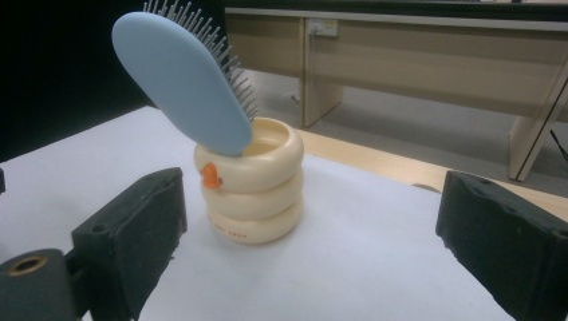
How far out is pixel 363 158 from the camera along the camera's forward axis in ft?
1.48

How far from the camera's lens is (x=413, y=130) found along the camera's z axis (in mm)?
1925

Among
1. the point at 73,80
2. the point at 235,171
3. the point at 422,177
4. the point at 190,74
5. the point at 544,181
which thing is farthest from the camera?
the point at 544,181

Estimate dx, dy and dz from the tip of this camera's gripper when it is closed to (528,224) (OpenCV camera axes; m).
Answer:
(0.045, 0.006, -0.049)

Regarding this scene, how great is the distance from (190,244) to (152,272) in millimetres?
234

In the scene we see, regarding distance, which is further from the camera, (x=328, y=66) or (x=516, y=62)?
(x=328, y=66)

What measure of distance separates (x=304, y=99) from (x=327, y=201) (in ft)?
5.21

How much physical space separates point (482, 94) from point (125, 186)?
4.989 feet

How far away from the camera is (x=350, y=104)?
2.31 m

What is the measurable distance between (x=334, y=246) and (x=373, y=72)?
4.863 ft

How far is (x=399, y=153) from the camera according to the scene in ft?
5.55

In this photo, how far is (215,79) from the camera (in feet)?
0.57

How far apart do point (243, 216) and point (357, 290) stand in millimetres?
115

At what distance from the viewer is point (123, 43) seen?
0.536 ft

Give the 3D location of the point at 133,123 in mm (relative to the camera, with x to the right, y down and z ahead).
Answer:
(-280, -71, 542)

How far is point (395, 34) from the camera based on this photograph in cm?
142.1

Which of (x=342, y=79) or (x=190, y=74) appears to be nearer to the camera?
(x=190, y=74)

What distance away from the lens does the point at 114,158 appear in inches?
17.23

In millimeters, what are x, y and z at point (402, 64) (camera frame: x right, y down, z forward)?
(609, -493, 1474)

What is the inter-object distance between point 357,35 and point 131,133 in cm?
135.9

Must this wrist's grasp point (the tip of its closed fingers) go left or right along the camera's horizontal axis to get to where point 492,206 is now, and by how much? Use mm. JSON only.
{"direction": "right", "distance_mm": 44}

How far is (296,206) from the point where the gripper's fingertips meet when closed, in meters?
0.18

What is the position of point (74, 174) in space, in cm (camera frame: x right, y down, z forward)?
(-29.3, 1.8, 40.6)

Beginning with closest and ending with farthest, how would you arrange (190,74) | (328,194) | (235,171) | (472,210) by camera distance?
1. (472,210)
2. (190,74)
3. (235,171)
4. (328,194)

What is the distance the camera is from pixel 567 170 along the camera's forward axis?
1503 mm

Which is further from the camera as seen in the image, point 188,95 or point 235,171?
point 235,171

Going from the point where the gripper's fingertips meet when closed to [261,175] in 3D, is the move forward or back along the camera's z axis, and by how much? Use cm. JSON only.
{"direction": "forward", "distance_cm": 12.8}
